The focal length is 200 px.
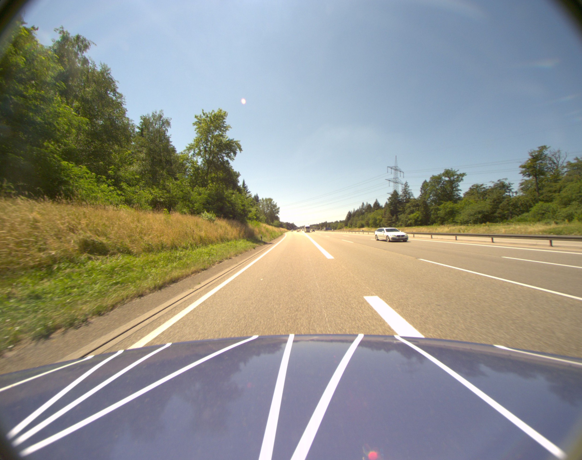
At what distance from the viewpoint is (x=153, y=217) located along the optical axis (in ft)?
36.8

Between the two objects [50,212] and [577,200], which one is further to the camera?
[577,200]

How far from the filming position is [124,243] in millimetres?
7277

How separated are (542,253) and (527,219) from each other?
65.0m

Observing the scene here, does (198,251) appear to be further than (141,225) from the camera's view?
Yes

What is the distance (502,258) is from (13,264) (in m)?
16.7

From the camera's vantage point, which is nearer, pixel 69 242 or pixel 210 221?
pixel 69 242

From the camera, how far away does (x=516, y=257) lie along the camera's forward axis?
9984 millimetres

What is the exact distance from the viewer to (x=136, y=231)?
28.8 feet

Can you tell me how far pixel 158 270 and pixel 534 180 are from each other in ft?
321

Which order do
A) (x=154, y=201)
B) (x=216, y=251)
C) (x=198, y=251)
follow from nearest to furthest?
(x=198, y=251)
(x=216, y=251)
(x=154, y=201)

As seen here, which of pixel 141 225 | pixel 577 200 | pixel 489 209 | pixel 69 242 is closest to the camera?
pixel 69 242

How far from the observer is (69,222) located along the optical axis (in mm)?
6476

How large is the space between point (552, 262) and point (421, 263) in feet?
16.7

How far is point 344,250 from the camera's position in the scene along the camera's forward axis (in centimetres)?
1502

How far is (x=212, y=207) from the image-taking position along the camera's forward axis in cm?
2383

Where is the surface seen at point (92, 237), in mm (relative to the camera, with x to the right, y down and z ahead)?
(-6469, 176, 6624)

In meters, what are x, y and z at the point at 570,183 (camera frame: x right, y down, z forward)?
(69.60, -12.09, 51.07)

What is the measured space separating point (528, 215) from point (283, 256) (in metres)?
79.0

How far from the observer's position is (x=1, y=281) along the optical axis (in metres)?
4.02

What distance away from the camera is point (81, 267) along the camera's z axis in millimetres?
5277

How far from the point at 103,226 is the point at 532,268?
15672 mm

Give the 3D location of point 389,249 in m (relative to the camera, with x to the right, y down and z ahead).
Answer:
(7.13, 1.25, 14.94)
